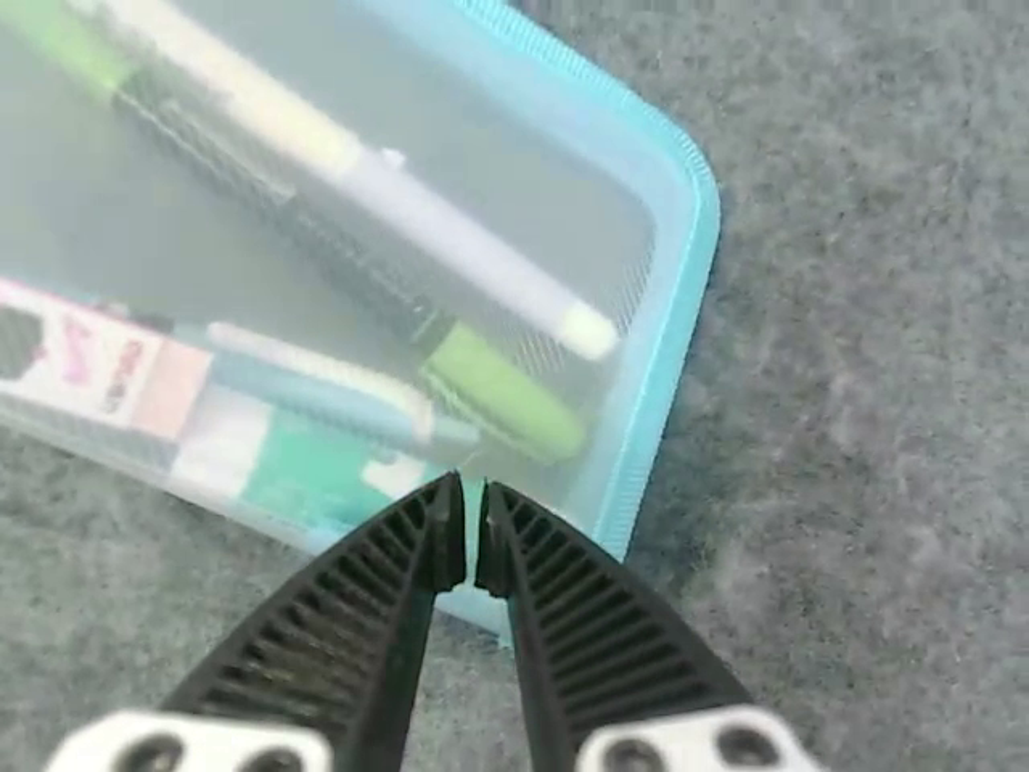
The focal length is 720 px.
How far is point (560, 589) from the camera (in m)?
0.10
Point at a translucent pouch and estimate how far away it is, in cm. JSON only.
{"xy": [338, 253], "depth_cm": 16.7}
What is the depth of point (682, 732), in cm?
7.5
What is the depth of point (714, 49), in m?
0.20
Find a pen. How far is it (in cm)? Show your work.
Location: (274, 113)
Opposite edges: (332, 187), (361, 144)
Span in pixels = sqrt((361 - 332)^2 + (187 - 144)^2) = 52 px
Physical span ≈ 1.2 cm
Depth = focal length * physical span / span in pixels = 720 * 1.2 / 52 = 16.6 cm
